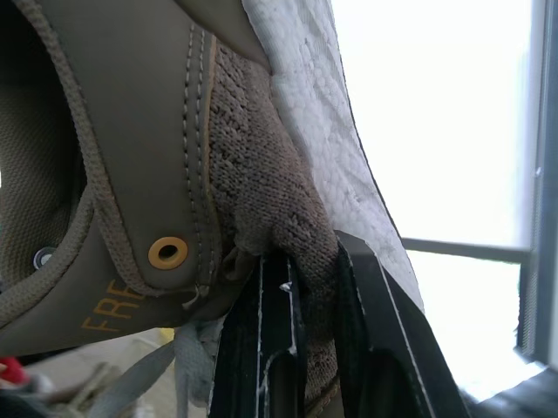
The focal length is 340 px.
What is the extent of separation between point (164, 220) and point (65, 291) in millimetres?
28

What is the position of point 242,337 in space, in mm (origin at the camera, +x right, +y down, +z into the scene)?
(-7, 24, 64)

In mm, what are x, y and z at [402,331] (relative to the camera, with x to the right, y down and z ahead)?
(23, 23, 63)

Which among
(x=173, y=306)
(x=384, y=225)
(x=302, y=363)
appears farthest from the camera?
(x=384, y=225)

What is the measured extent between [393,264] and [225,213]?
0.231 ft

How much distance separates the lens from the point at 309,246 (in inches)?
3.03

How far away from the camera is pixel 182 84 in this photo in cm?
7.0

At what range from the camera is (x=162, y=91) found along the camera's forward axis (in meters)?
0.069

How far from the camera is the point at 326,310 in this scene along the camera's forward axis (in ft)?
0.269

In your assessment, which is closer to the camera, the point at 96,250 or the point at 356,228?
the point at 96,250

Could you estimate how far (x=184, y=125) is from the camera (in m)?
0.070

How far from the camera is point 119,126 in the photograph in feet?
0.221

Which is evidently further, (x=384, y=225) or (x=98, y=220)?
(x=384, y=225)

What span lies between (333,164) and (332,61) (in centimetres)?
4.6

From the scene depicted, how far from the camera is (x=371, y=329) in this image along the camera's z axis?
0.206ft

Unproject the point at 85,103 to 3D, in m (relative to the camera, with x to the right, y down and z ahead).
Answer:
(-0.037, -0.020, 0.065)

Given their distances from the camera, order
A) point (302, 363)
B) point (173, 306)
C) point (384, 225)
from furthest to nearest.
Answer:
point (384, 225)
point (173, 306)
point (302, 363)

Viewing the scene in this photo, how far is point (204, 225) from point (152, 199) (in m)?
0.013

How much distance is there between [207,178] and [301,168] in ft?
0.072

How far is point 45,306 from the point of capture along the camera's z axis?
0.249ft

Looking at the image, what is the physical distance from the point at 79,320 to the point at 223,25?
78mm

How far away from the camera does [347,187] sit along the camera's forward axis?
0.115m

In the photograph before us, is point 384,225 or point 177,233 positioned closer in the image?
point 177,233
